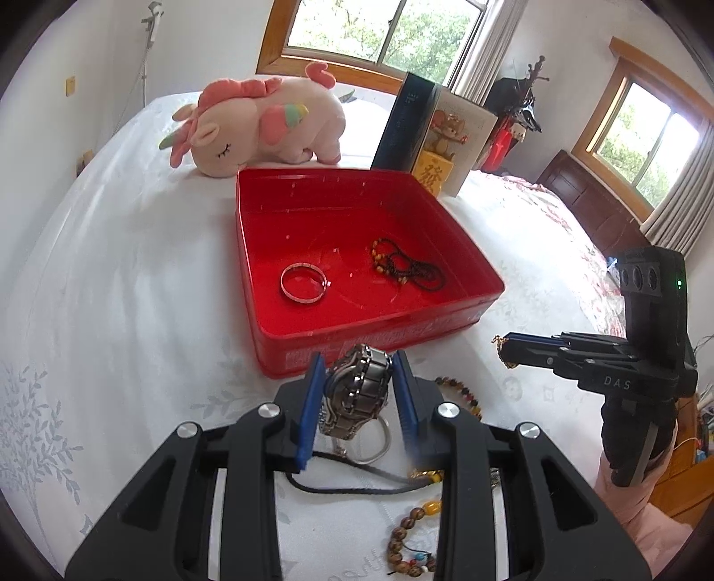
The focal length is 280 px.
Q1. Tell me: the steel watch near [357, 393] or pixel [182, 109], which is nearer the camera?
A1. steel watch near [357, 393]

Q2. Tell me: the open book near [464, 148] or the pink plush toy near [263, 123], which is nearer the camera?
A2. pink plush toy

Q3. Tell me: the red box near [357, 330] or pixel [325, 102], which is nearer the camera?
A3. red box near [357, 330]

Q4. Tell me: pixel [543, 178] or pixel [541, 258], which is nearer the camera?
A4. pixel [541, 258]

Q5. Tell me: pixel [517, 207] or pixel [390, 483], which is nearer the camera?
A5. pixel [390, 483]

